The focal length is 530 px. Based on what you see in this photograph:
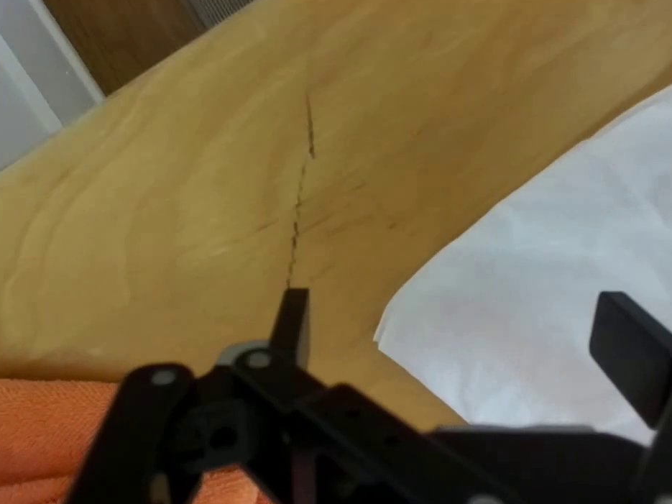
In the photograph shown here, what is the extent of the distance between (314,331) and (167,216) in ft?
0.229

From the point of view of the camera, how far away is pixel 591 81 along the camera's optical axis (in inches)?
6.95

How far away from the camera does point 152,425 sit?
0.306ft

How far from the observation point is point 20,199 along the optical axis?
19.8 cm

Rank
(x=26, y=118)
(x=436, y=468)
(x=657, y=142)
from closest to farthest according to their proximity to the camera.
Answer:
(x=436, y=468) < (x=657, y=142) < (x=26, y=118)

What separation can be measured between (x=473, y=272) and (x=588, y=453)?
0.105 metres

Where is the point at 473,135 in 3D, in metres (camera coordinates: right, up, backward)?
(0.048, 0.041, -0.183)

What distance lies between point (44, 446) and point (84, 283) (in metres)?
0.067

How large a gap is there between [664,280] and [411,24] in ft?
0.416

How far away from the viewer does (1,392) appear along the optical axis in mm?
204

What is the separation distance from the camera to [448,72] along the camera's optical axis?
0.178 meters

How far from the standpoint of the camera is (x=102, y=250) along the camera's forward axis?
0.660ft

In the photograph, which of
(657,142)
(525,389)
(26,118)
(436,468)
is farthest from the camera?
(26,118)

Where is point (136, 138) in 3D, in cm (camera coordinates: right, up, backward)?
(-7.1, 4.0, -19.0)

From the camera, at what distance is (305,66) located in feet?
0.592

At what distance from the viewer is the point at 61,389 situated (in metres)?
0.206

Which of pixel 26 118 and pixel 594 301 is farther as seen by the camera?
pixel 26 118

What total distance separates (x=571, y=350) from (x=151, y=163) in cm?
16.8

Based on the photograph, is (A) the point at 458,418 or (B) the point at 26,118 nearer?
(A) the point at 458,418

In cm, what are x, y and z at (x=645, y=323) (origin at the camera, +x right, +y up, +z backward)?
(7.9, -1.8, -13.2)

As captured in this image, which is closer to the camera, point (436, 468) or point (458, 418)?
point (436, 468)

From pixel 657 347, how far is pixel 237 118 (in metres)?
0.145

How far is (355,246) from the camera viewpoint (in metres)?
0.195
